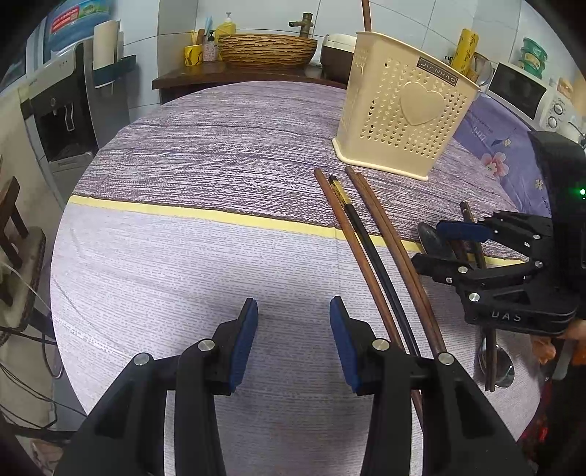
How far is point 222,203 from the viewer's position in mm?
174

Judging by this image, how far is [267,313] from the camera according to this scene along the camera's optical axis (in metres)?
0.127

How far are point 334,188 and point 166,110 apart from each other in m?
0.324

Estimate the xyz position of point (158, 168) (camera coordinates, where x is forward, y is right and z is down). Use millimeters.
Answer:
(193, -140, -81)

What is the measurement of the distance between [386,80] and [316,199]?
0.137m

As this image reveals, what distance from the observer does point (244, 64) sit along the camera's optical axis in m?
0.575

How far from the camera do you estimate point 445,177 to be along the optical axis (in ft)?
0.907

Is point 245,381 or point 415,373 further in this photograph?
point 245,381

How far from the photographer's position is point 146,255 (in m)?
0.135

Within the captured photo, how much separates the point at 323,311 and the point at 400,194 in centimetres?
16.3

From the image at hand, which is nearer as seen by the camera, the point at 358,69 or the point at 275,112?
the point at 358,69

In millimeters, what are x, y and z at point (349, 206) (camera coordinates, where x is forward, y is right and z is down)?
(186, 48, -33)

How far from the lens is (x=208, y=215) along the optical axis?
16.4 cm

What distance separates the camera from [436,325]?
132 millimetres

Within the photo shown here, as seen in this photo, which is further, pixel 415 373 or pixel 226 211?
pixel 226 211

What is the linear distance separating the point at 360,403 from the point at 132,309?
148mm

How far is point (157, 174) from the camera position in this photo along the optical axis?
0.186 meters
